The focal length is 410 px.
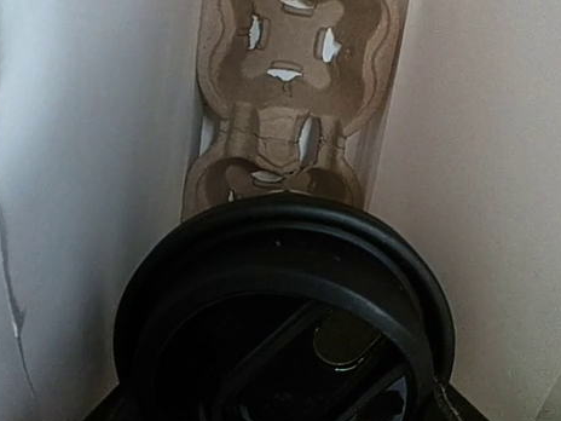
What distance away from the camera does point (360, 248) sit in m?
0.088

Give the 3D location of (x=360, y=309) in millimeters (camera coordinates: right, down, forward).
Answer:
(15, 19, 75)

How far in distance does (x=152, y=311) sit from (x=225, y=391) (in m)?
0.024

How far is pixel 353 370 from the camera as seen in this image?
8.4 cm

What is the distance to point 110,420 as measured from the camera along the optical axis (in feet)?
0.251

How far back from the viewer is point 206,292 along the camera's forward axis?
0.252 ft

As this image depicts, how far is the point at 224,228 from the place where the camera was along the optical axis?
8.7 cm

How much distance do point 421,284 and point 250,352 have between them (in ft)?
0.135

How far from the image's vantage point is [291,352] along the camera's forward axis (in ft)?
0.278

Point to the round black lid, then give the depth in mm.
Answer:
(281, 345), 82 mm

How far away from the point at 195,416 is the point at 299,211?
0.179 feet

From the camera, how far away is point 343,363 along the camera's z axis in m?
0.084

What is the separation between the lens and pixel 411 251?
9.0 cm

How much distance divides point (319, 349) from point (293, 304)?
0.012m

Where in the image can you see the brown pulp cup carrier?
(293, 61)

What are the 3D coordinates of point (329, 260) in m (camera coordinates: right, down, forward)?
(0.010, 0.010, 0.081)
